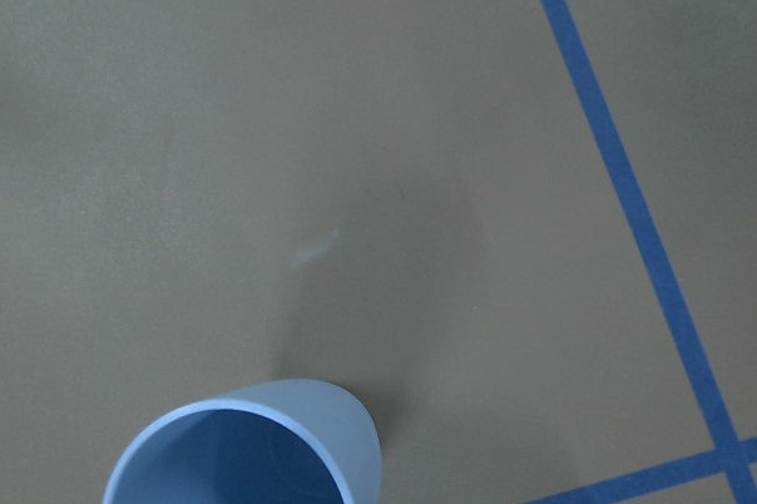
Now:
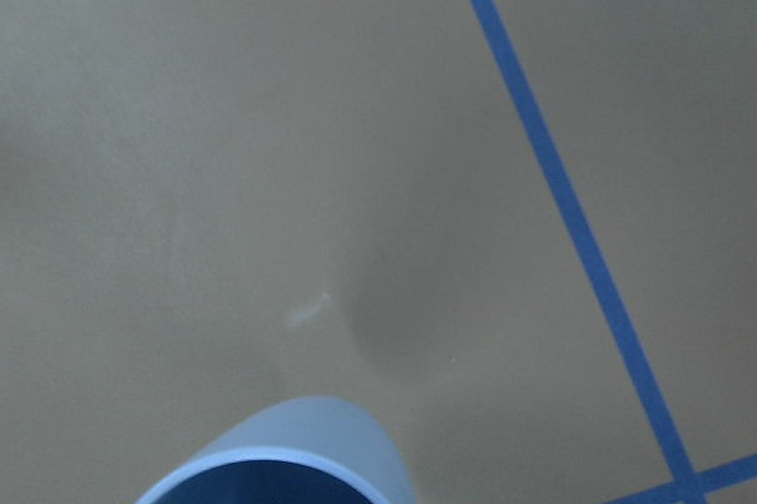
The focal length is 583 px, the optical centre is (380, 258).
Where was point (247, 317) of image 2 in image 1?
[247, 255]
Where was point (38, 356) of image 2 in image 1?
[13, 291]
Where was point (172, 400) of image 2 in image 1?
[159, 343]
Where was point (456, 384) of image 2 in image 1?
[477, 335]
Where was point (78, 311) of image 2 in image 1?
[59, 242]
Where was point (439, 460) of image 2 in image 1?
[454, 419]
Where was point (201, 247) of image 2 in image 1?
[199, 176]
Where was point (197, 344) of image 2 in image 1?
[190, 282]
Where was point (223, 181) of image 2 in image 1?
[227, 103]
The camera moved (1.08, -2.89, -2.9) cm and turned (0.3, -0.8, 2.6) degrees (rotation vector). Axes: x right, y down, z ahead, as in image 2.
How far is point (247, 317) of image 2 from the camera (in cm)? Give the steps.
Match in image 1: (247, 255)
Lens distortion: small
Corrected for the turn = (247, 255) rotated by (-0.3, 0.8, -2.6) degrees = (256, 264)
Disparity in y = 264 - 317 = -53 px
Pixels from centre = 264 - 258 = 6 px
Depth = (focal length * move down - pixels from centre * move ahead) / disparity = (583 * (-2.89) - 6 * (-2.9)) / (-53) = (-1684.87 - (-17.4)) / (-53) = -1667.47 / (-53) = 31.5 cm
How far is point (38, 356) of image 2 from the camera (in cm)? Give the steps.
Match in image 1: (13, 291)
Lens distortion: small
Corrected for the turn = (13, 291) rotated by (-0.3, 0.8, -2.6) degrees = (26, 310)
Disparity in y = 310 - 356 = -46 px
Pixels from centre = 310 - 258 = 52 px
Depth = (focal length * move down - pixels from centre * move ahead) / disparity = (583 * (-2.89) - 52 * (-2.9)) / (-46) = (-1684.87 - (-150.8)) / (-46) = -1534.07 / (-46) = 33.3 cm
